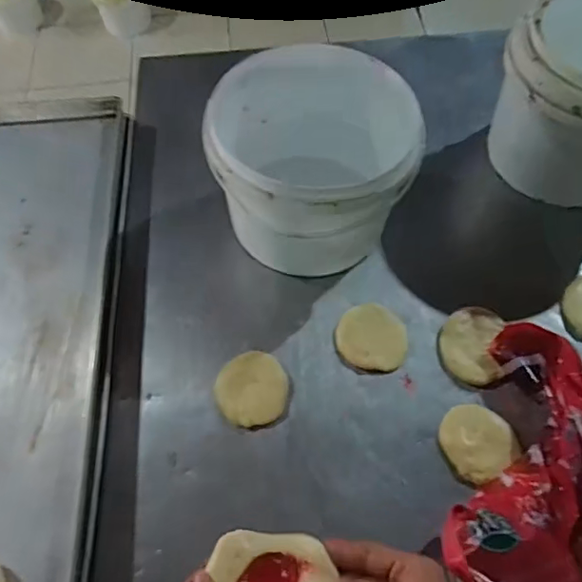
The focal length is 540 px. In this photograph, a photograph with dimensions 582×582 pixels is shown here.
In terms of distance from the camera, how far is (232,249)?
0.673 metres

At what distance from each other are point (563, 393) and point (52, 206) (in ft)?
2.058

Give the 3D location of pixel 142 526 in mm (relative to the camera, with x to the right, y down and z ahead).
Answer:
(-140, 222, 513)

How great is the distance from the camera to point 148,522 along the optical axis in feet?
1.684

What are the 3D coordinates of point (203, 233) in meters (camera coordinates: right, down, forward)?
(-0.110, -0.073, 0.688)

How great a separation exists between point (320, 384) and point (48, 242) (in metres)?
0.375

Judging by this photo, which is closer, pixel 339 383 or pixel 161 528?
pixel 161 528

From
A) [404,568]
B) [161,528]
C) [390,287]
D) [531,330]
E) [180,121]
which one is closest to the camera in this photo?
[404,568]

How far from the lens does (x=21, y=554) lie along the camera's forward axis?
490mm

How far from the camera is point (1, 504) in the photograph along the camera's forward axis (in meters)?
0.509

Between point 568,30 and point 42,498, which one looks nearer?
point 42,498

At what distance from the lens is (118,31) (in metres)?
2.404

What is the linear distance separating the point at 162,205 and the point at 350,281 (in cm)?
26.9

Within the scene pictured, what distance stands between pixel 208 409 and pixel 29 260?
0.295 meters

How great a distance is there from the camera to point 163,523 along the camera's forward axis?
0.513 m

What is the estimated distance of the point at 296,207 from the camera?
0.533 meters

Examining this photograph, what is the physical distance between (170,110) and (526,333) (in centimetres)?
54.0

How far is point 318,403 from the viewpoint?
0.570 metres

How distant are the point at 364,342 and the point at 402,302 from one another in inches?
3.42

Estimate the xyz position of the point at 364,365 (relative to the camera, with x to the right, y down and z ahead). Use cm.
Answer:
(7.9, 8.0, 58.2)

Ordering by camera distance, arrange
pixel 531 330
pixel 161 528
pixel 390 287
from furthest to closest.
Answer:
pixel 390 287 > pixel 531 330 > pixel 161 528

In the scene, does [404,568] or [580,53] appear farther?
[580,53]

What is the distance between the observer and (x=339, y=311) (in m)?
0.634
